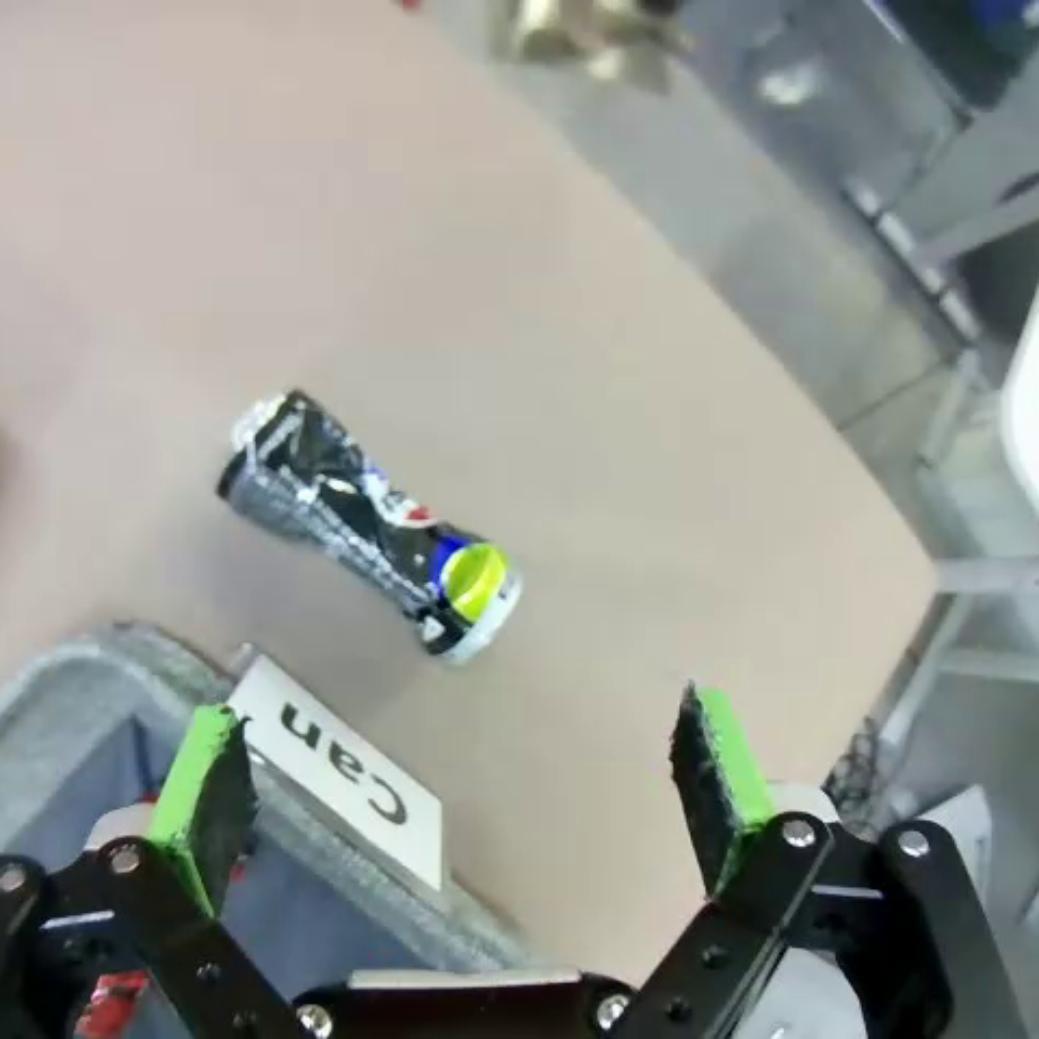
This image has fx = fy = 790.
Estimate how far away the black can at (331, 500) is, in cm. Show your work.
True size ≈ 13.4 cm
Opposite edges: (237, 425), (496, 634)
Size in the image = √((496 − 237)² + (634 − 425)²) = 333 px
Distance from the camera = focal length × true size ÷ size in the image = 790 × 13.4 ÷ 333 = 31.8 cm
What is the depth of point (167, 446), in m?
0.343
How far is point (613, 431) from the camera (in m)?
0.394
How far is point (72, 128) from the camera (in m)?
0.337
